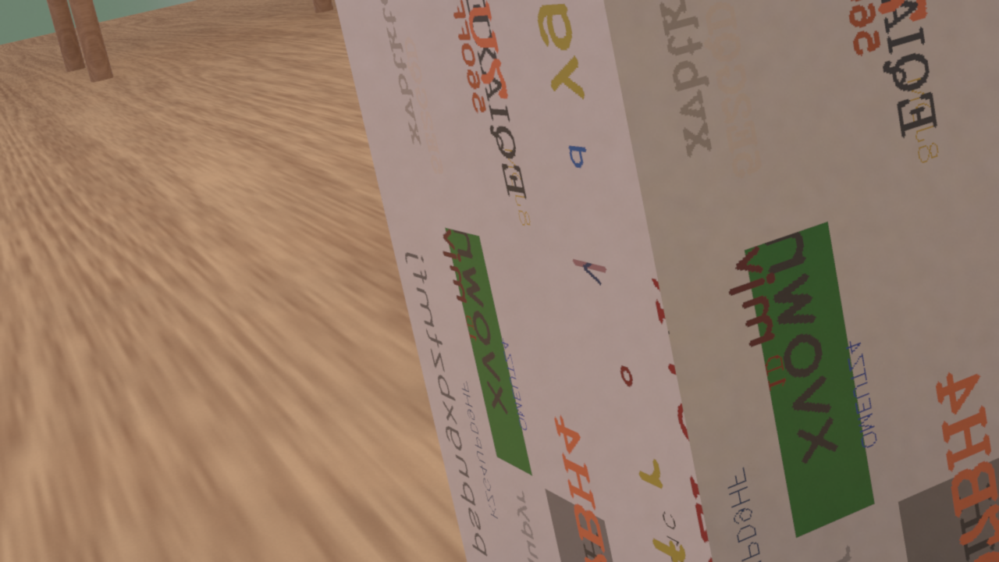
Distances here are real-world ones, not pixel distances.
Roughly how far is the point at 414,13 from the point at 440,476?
0.436ft

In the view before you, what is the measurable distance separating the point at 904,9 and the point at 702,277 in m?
0.04

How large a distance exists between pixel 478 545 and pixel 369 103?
0.267 ft

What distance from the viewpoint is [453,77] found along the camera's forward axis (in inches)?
9.01

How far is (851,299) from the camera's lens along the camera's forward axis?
0.20 metres

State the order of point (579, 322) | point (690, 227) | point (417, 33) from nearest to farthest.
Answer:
1. point (690, 227)
2. point (579, 322)
3. point (417, 33)

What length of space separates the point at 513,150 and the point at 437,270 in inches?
1.79

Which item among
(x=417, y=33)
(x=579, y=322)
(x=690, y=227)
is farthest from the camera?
(x=417, y=33)

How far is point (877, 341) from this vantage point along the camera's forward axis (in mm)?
207

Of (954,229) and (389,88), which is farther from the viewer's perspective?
(389,88)

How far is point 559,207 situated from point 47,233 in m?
0.64

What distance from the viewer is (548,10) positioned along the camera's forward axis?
196 millimetres

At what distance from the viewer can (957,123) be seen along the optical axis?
20.8 centimetres

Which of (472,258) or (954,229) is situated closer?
(954,229)

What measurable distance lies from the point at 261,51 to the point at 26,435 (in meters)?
1.39

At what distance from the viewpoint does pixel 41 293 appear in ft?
2.11

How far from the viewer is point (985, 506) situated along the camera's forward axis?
0.22 metres

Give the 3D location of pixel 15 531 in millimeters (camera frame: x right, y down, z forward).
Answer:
(-112, 58, 363)

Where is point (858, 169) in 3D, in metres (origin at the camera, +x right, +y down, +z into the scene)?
(0.046, -0.014, 0.202)

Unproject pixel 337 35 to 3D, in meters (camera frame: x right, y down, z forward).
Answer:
(-0.185, -0.281, 1.788)

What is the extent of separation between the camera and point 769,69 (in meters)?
0.19

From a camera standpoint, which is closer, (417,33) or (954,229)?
(954,229)

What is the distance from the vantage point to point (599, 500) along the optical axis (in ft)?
0.74
